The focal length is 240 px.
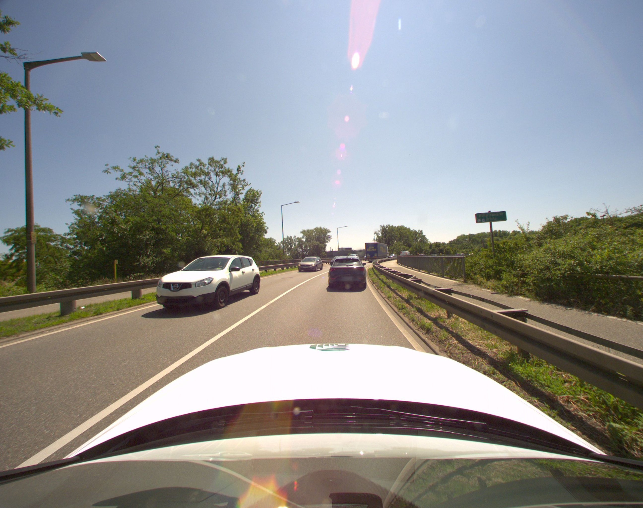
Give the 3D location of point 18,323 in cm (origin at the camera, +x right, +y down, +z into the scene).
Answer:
(-692, 158, 541)

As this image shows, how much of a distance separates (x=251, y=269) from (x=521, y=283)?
28.3 ft

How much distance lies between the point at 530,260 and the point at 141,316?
10.2 metres

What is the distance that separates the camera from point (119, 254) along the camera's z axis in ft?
41.6

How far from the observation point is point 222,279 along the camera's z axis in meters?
7.26

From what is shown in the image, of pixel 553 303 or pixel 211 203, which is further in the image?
pixel 211 203

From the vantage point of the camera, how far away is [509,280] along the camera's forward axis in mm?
6954

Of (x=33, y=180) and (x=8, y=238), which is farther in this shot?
(x=8, y=238)

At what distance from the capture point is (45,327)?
16.7ft

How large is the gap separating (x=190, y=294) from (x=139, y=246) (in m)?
8.60

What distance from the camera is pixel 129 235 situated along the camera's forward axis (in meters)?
12.5

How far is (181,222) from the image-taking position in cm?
1831

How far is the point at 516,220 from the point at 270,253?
28305 mm

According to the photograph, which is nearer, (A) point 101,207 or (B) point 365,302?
(B) point 365,302

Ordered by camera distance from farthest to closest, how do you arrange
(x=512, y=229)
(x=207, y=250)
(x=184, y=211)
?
(x=184, y=211) > (x=207, y=250) > (x=512, y=229)

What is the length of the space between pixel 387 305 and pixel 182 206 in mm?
22152

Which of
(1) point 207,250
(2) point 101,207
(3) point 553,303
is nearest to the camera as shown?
(3) point 553,303

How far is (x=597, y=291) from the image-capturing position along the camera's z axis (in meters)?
5.15

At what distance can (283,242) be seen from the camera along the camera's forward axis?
32748 millimetres

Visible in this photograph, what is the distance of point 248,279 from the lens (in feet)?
29.4

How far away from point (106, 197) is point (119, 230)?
300 centimetres

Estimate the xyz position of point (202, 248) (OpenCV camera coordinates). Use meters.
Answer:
(-8.96, -0.29, 17.49)

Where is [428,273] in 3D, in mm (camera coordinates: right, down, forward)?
(5802, 1200, 13612)
